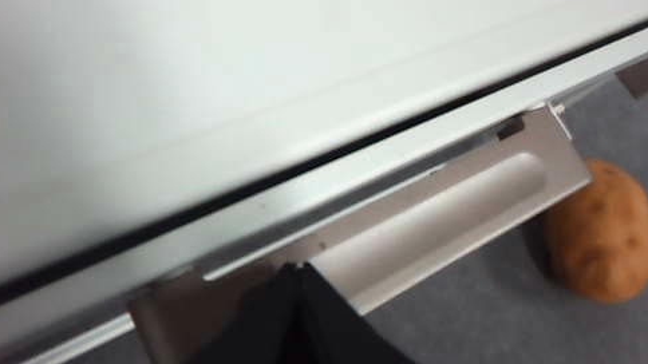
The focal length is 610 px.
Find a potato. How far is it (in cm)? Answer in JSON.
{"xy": [600, 230], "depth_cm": 35.5}
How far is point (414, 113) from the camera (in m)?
0.149
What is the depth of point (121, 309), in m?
0.127
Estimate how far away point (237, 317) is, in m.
0.103
